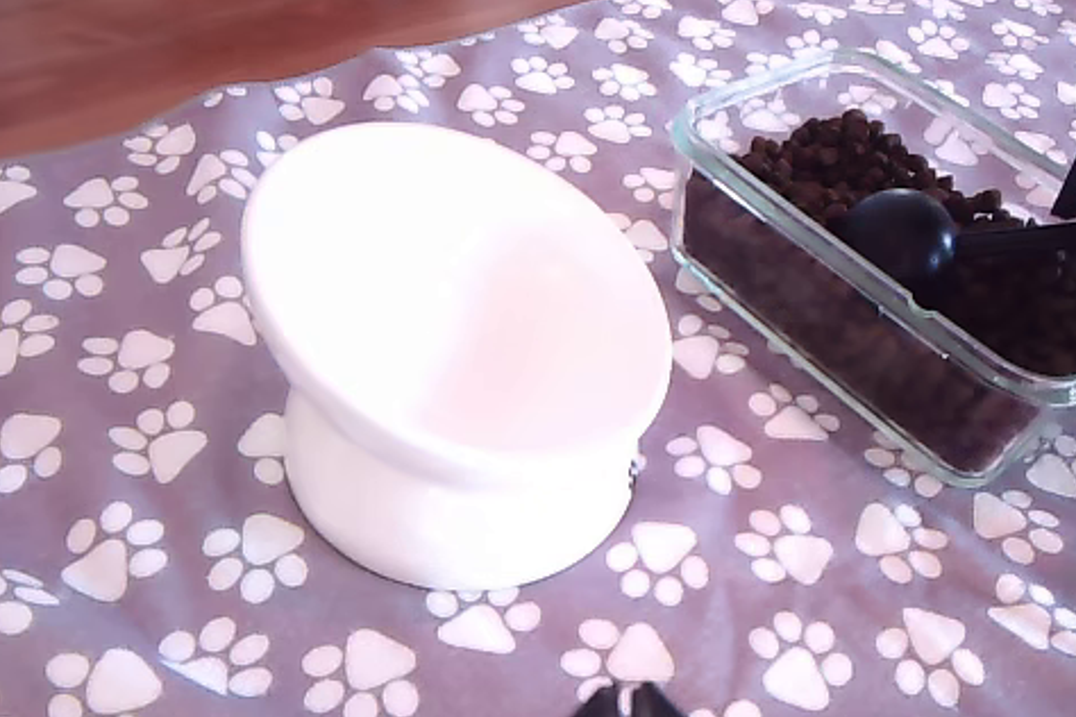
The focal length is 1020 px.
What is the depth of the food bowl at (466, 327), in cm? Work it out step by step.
Actual span ≈ 14.9 cm
Edge pixels: (419, 125), (517, 584)
Apparent span = √((517 − 419)² + (584 − 125)²) = 469 px
Depth = focal length × actual span ÷ apparent span = 1020 × 14.9 ÷ 469 = 32.4 cm
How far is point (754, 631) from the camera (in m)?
0.32
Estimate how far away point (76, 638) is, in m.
0.28
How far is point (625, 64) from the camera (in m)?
0.53
